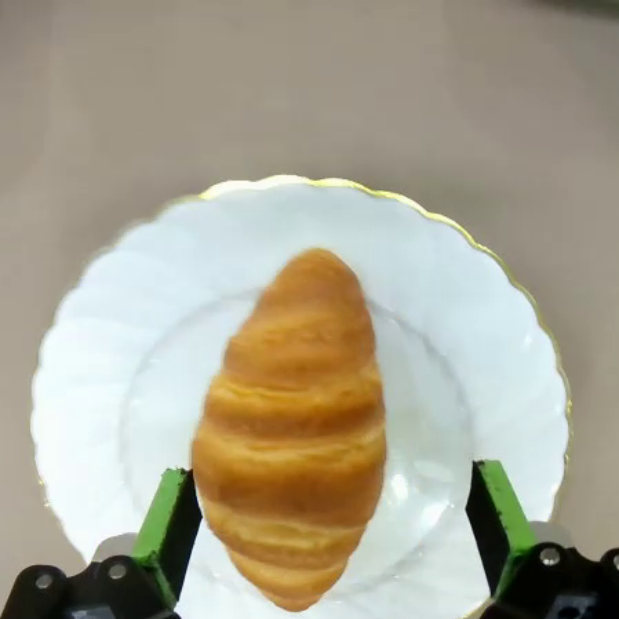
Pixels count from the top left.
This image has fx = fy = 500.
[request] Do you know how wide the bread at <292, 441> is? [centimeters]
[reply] 6.3 cm
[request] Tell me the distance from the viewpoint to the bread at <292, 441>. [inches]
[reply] 5.9 in
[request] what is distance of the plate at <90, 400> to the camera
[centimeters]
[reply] 18.8 cm
